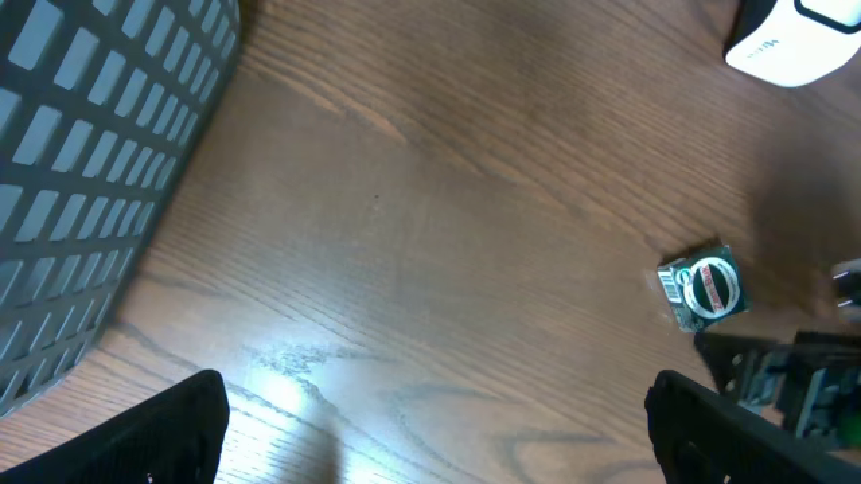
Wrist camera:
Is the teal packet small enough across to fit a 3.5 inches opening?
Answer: yes
